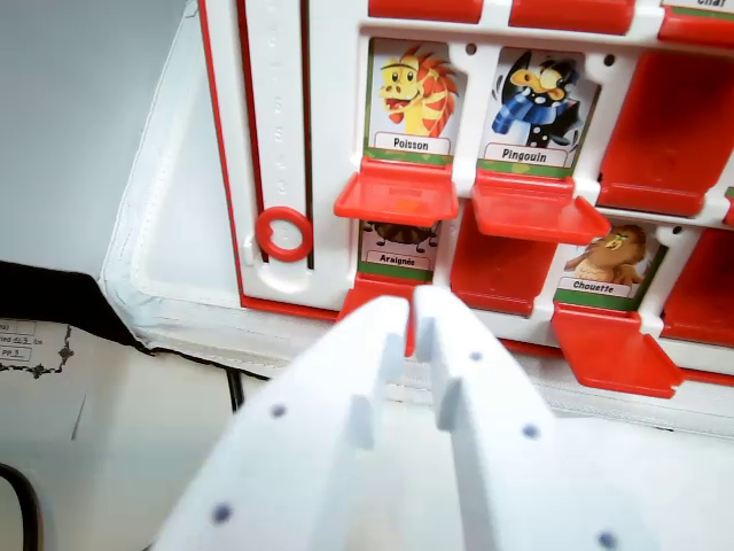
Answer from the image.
Locate the owl card and estimate the distance from the camera (cm). Answer in JSON.
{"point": [608, 266], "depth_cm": 12.3}
Locate the spider card with one point. Answer in JSON.
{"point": [396, 247]}
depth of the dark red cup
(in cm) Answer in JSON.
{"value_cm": null}
Is point 407,284 nearer the camera than the fish card, or is it the reverse? Answer in JSON.
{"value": "fish card"}
Where in the image can you see a penguin card? Answer in JSON.
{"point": [537, 115]}
